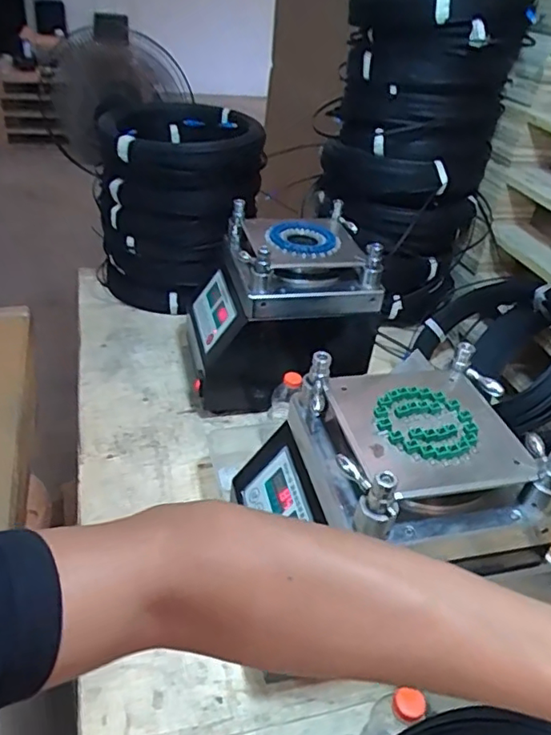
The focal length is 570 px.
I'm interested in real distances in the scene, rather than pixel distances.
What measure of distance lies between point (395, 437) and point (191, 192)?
64.3cm

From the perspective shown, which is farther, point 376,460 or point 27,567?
point 376,460

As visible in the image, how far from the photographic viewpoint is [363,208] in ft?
3.90

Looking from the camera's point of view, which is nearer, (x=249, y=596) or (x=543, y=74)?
(x=249, y=596)

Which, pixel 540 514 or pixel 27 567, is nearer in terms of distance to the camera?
pixel 27 567

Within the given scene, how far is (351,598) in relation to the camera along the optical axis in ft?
0.85

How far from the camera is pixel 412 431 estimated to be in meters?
0.56

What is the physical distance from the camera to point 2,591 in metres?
0.24

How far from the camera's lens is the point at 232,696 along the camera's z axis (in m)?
0.61

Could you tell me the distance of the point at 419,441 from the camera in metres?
0.55

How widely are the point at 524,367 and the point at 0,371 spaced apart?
1.20m

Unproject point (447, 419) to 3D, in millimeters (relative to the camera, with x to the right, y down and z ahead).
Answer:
(176, 53, 587)

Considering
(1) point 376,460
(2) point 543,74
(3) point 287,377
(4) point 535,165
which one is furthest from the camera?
(4) point 535,165

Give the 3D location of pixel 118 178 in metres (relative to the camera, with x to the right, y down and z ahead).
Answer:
(-0.276, -0.333, 1.007)

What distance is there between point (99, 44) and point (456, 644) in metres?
1.83

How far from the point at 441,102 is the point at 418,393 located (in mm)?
643

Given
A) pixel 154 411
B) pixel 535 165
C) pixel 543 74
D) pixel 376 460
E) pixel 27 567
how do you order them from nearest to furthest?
pixel 27 567, pixel 376 460, pixel 154 411, pixel 543 74, pixel 535 165

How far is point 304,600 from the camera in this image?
261 millimetres

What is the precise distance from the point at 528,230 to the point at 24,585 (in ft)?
3.96

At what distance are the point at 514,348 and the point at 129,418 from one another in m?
0.71

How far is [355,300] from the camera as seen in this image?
886 millimetres

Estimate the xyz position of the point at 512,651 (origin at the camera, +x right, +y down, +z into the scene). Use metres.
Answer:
(0.102, 0.122, 0.246)

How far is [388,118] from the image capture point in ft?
3.41
